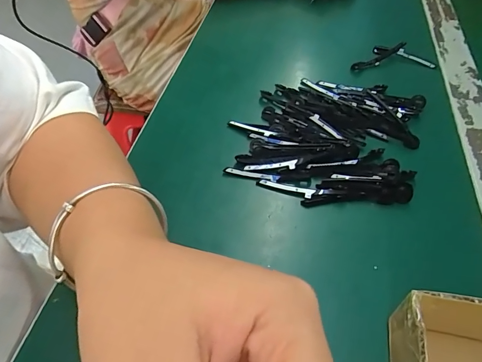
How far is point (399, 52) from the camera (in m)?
0.408
